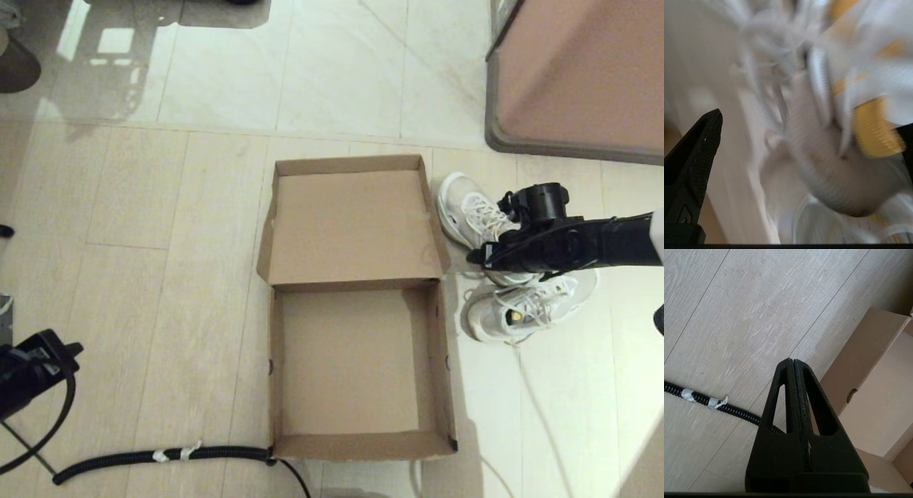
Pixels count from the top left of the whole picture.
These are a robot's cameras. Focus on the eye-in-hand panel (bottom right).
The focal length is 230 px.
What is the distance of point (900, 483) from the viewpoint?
55.3 cm

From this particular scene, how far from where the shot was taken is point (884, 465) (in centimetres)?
58.9

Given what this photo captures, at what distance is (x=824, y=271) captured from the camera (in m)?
0.43

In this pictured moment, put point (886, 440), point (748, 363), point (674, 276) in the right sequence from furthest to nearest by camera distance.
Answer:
point (886, 440) > point (748, 363) > point (674, 276)

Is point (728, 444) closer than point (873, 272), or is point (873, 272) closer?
point (873, 272)

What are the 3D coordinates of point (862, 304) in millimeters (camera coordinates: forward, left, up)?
(462, -148, 139)

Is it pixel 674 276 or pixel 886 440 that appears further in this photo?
pixel 886 440

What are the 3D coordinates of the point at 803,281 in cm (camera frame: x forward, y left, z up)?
(42.8, -2.6, 17.4)

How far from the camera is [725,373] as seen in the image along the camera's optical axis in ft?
1.55

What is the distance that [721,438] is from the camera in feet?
1.75

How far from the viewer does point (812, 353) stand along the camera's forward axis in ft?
1.59

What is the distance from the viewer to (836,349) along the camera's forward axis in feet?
1.61

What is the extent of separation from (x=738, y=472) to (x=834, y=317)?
0.45m

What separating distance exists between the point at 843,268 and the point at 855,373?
19.9 centimetres

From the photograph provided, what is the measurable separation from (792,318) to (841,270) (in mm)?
127

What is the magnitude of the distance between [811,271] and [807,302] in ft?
0.18

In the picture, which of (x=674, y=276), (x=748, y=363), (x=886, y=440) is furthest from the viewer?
(x=886, y=440)

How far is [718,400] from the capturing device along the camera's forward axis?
480mm

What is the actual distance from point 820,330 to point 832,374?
95 millimetres

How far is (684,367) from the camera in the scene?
17.86 inches

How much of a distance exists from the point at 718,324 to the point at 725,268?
0.337 ft

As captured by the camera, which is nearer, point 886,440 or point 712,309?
point 712,309

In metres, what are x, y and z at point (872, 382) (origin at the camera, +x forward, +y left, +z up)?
(0.529, -0.192, -0.020)
